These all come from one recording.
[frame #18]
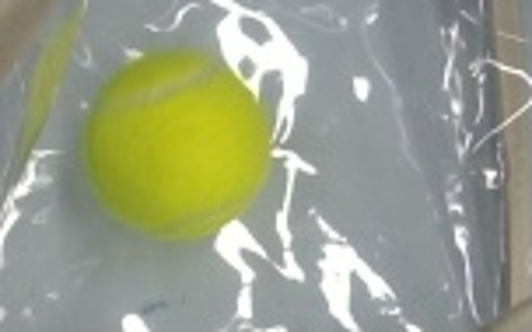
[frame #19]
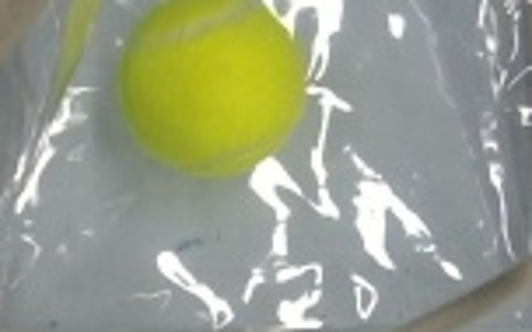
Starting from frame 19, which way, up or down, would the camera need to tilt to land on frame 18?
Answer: Up
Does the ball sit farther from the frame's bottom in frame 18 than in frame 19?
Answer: No
